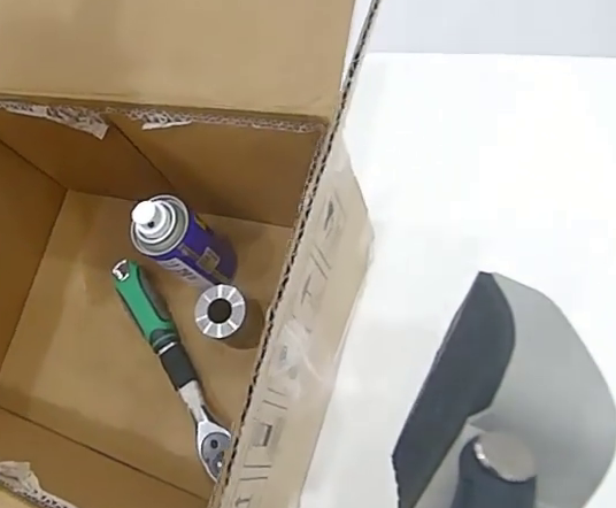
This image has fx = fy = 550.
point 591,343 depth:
39.4 cm
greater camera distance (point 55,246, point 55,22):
point 55,246
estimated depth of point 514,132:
45.0 cm
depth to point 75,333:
46.0 cm
